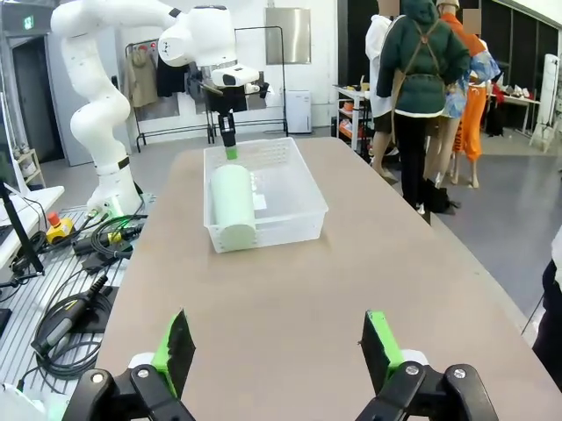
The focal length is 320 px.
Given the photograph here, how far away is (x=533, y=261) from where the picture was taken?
168.6 centimetres

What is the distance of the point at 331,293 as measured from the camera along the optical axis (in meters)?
0.467

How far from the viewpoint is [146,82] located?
3.394 metres

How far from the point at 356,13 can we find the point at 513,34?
2.778m

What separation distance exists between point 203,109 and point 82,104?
1.578 meters

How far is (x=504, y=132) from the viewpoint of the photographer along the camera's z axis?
4.314 m

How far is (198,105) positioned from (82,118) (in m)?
3.405

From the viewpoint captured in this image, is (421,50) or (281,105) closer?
(421,50)

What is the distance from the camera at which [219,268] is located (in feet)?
1.725

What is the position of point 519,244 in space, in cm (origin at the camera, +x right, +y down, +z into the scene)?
(172.4, 16.1, 186.1)

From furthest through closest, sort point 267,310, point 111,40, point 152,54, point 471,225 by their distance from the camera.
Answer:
point 152,54
point 111,40
point 471,225
point 267,310

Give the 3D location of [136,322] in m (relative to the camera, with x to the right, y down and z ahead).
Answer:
(-0.214, 0.148, 0.422)

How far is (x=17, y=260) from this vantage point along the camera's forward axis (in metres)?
0.741

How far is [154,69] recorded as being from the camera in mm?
3396

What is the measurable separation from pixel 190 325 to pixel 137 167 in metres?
3.321

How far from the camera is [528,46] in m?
3.588

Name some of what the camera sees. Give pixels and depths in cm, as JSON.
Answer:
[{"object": "basket", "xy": [290, 229], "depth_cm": 55.3}, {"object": "mint cup", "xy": [233, 198], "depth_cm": 55.7}]

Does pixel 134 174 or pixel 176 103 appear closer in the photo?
pixel 134 174
